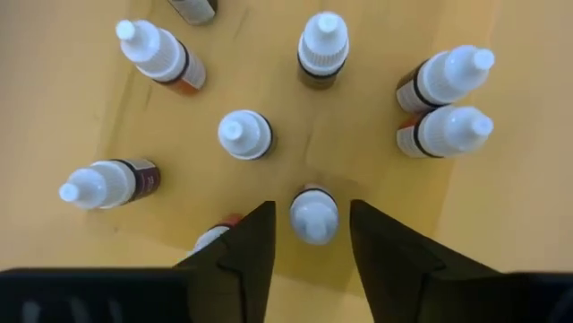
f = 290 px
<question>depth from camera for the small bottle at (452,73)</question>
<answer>9.1 centimetres.</answer>
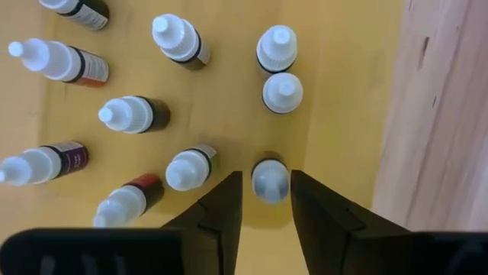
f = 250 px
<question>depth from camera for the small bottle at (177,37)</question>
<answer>10.6 centimetres.</answer>
